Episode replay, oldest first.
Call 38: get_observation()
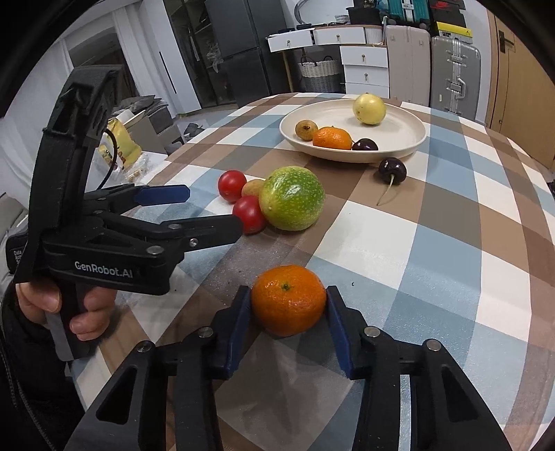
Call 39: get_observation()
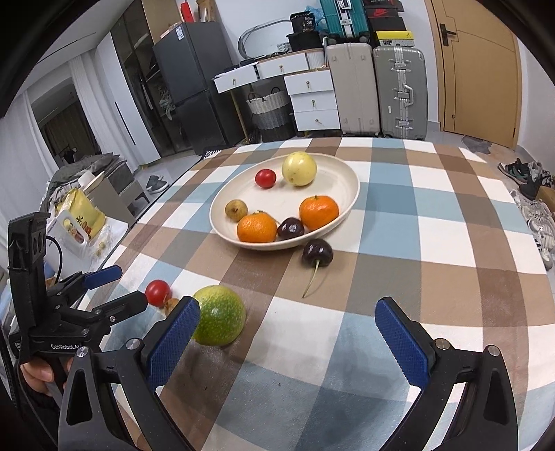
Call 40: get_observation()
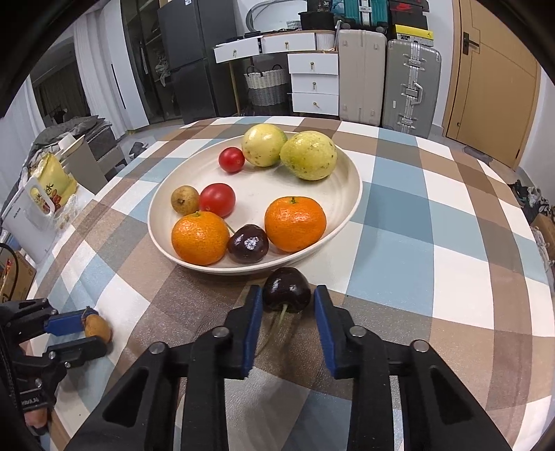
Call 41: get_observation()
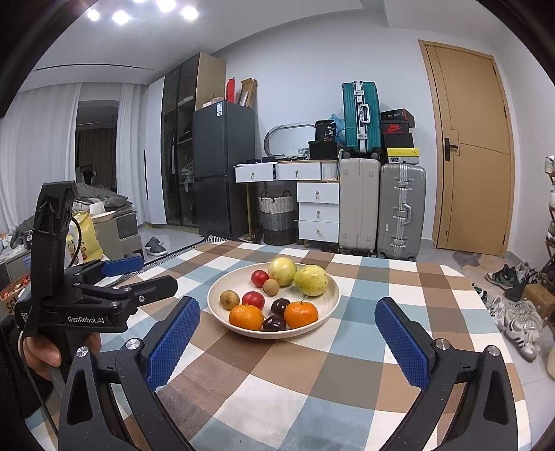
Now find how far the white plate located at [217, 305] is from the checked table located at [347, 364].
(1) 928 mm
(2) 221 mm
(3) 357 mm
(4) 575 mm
2
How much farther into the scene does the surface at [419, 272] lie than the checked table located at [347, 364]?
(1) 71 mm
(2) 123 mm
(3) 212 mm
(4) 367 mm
3
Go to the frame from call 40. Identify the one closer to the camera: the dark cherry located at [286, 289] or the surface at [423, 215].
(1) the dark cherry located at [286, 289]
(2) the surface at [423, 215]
1
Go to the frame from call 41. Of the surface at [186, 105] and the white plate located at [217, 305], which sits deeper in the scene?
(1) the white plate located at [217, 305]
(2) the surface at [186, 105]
2
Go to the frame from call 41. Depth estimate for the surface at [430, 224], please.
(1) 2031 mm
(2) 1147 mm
1
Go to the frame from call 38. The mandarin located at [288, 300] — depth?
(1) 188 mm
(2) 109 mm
2
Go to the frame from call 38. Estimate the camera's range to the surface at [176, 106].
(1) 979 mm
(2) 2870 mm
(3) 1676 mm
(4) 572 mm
2
